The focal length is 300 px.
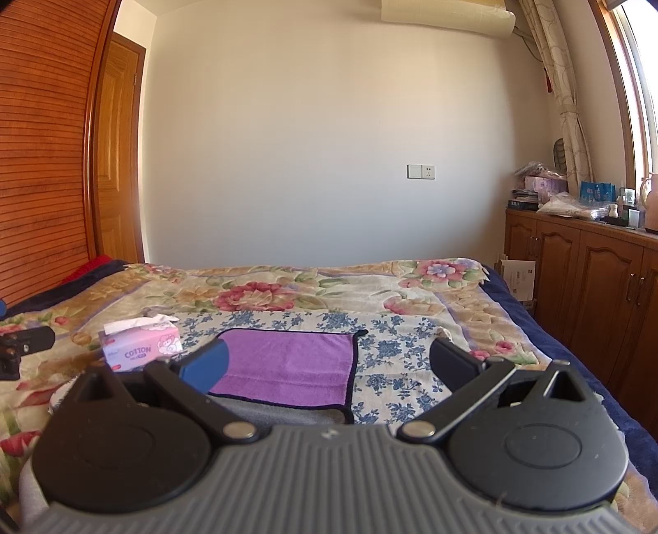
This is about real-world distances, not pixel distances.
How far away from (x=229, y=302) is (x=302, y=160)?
115.3cm

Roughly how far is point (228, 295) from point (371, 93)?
1442 mm

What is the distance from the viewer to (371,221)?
179.3 centimetres

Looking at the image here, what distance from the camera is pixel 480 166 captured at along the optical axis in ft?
5.40

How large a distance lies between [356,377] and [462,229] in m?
1.58

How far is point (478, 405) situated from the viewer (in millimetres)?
63

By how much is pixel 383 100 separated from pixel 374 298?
52.76 inches

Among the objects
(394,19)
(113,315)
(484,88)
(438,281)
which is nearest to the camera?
(113,315)

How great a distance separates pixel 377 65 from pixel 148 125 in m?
1.61

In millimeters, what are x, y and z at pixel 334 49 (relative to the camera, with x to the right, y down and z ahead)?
(20, -1368, 1535)

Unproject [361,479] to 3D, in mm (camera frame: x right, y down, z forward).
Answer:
(5, 36, 42)

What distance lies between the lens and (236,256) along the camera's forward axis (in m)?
1.91

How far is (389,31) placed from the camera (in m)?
1.47

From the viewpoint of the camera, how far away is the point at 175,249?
6.350 feet

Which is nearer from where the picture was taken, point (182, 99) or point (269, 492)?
point (269, 492)

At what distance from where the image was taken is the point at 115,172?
1555 mm

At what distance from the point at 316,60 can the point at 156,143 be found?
1.22m

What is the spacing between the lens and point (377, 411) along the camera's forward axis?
1.193 ft

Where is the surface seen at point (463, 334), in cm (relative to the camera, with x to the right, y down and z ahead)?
(28.6, 14.2, 60.4)

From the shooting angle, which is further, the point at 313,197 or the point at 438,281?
the point at 313,197

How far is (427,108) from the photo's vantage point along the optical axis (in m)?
1.59

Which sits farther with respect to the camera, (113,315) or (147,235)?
(147,235)

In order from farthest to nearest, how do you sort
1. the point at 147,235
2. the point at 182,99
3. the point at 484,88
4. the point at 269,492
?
1. the point at 147,235
2. the point at 182,99
3. the point at 484,88
4. the point at 269,492
